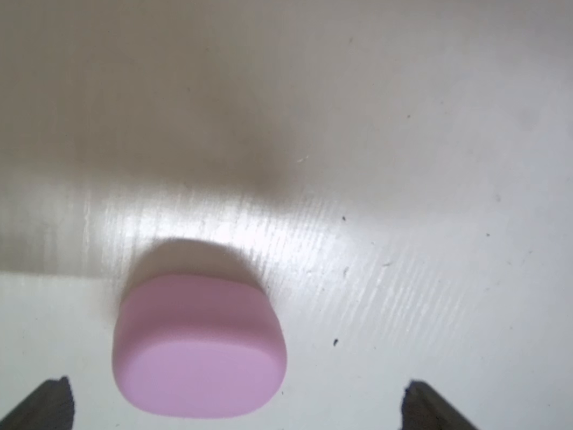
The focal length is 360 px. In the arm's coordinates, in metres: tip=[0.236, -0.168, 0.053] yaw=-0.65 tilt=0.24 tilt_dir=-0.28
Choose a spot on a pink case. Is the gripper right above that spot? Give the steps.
Pink case: pixel (198, 354)
Going straight down, the gripper lands at: (224, 352)
Gap right in the picture ≈ -0.008 m
Gap up in the picture ≈ 0.000 m
Picture right, in the arm's axes = (cos(yaw), sin(yaw)) = (cos(-0.65), sin(-0.65)) = (0.796, -0.605)
Picture up, in the arm's axes = (-sin(yaw), cos(yaw)) = (0.605, 0.796)
Move = gap right × picture right + gap up × picture up = -0.008 × (0.796, -0.605) + 0.000 × (0.605, 0.796) = (-0.006, 0.005) m
New position = tip + move = (0.236, -0.168) + (-0.006, 0.005) = (0.230, -0.163) m
Length of the move = √((-0.006)² + 0.005²) = 0.008 m
Lined up (within 0.02 m)? 0.008 < 0.02, so yes
